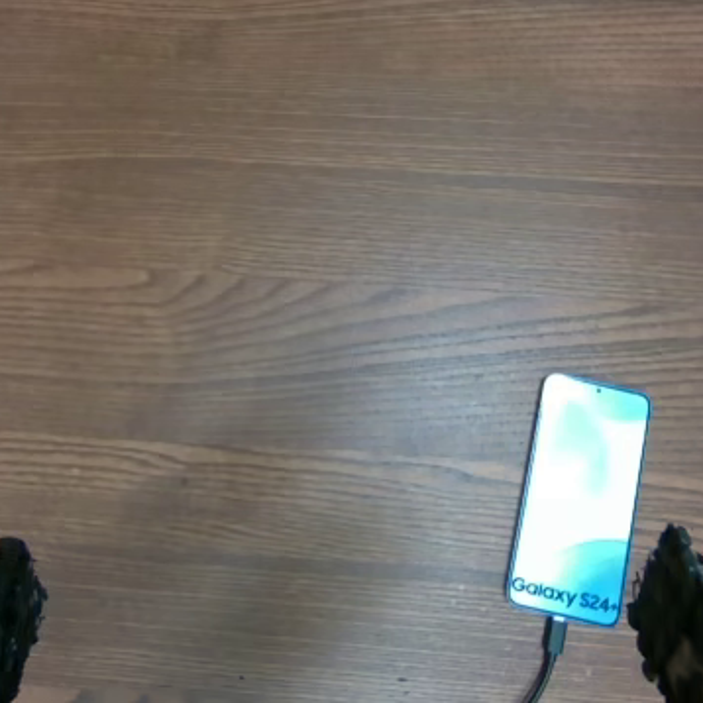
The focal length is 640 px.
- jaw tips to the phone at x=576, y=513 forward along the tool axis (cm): 27
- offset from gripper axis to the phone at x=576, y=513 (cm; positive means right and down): (15, 21)
